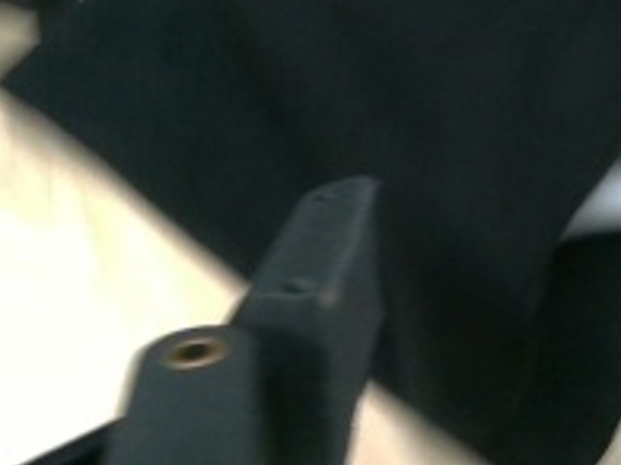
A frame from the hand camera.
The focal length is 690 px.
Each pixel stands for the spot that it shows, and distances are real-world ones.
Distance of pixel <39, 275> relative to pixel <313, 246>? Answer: 0.127m
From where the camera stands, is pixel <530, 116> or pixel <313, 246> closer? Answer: pixel <313, 246>
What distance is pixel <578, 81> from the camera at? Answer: 0.165m
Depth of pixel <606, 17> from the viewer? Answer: 0.170m
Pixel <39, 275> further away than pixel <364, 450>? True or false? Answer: true
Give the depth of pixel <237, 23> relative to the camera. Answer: 0.205m
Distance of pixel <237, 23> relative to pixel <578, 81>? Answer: 0.099m
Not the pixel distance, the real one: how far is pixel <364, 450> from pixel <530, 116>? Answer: 0.088m
